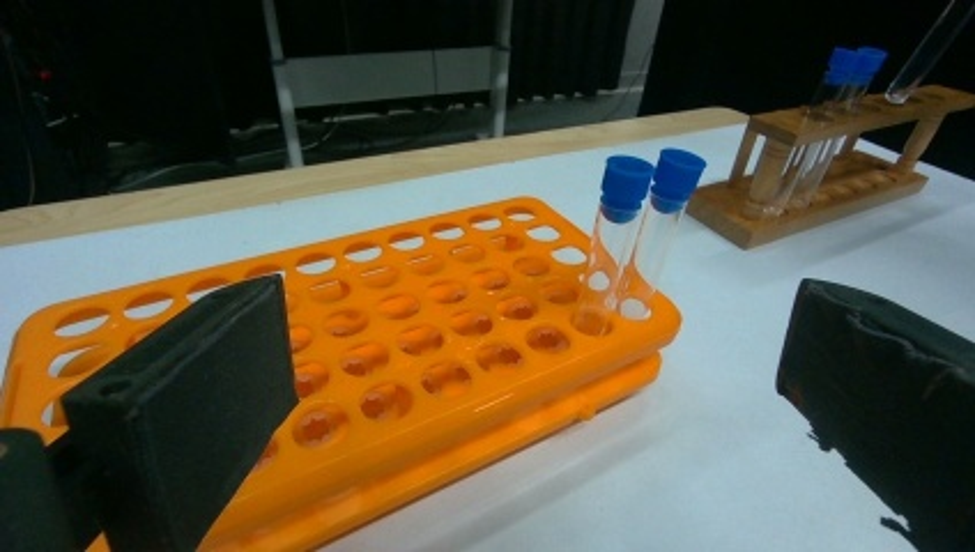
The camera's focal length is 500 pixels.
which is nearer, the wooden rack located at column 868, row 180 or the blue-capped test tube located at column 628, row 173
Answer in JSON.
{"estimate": "blue-capped test tube"}
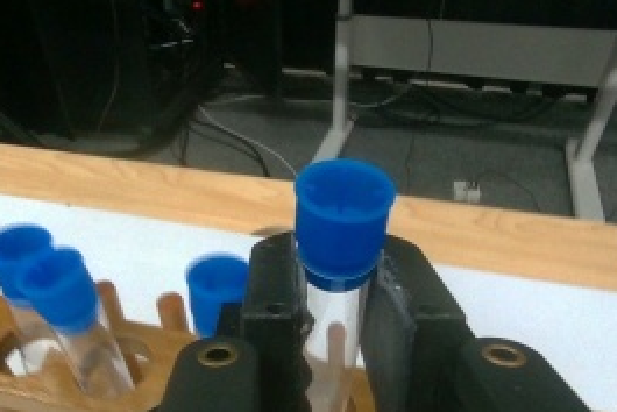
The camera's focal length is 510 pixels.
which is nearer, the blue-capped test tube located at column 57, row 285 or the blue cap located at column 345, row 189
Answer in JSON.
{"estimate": "blue cap"}
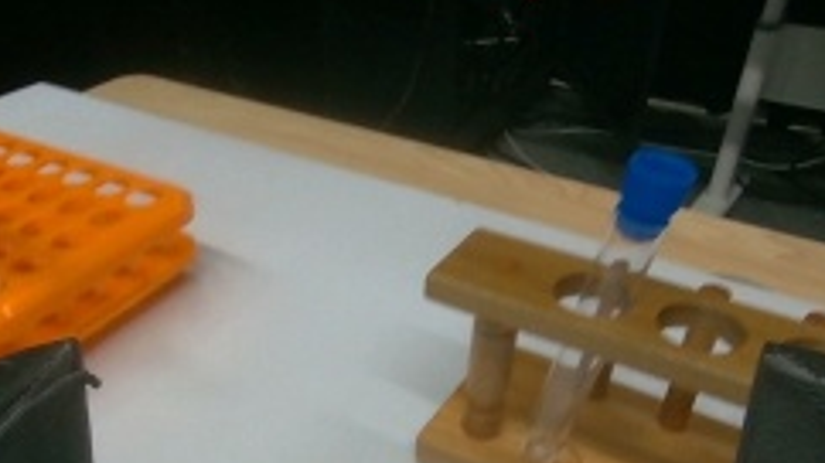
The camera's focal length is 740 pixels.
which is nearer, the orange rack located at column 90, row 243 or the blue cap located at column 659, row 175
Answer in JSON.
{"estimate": "blue cap"}
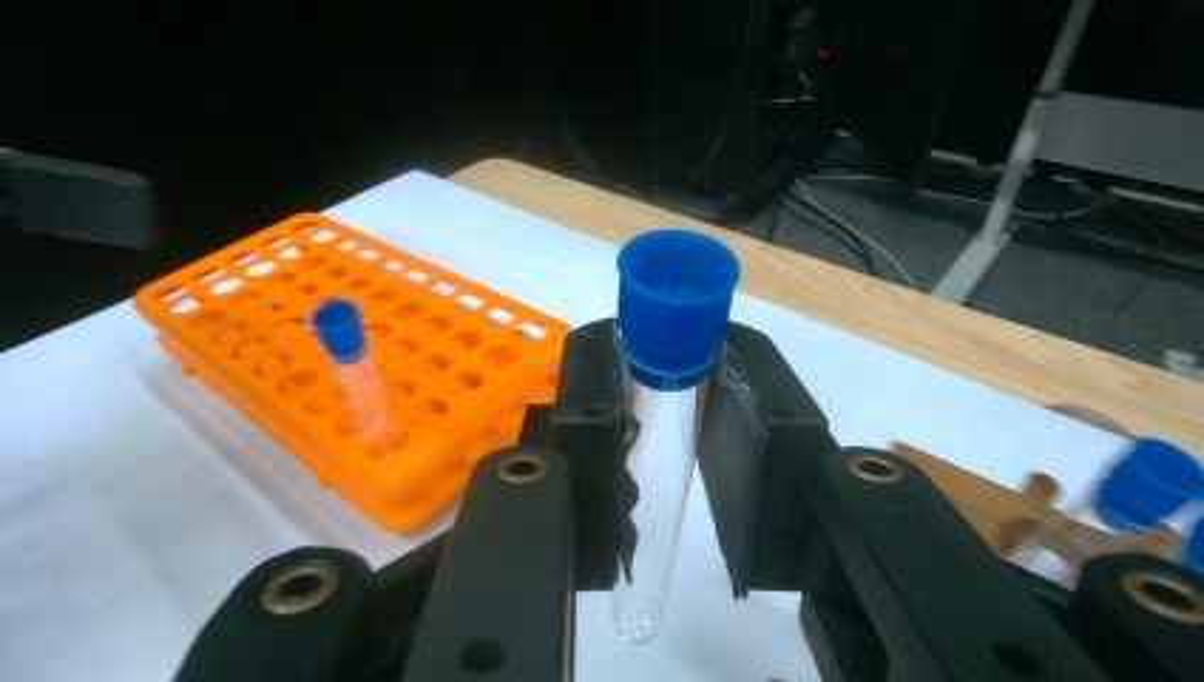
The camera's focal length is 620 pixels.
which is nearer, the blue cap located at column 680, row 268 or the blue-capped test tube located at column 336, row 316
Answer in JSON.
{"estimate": "blue cap"}
